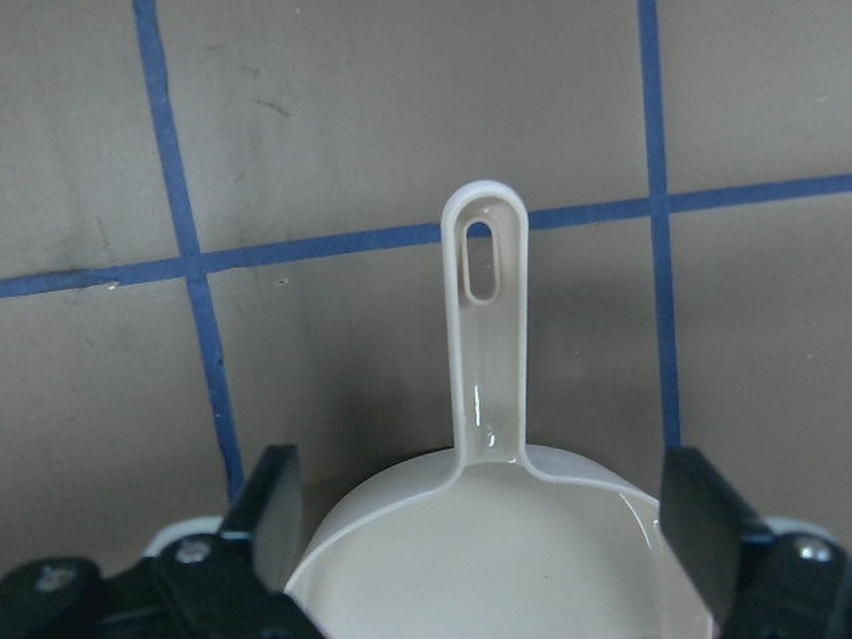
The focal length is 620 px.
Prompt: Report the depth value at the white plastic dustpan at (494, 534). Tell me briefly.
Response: Measured from the camera, the white plastic dustpan at (494, 534) is 33 centimeters away.

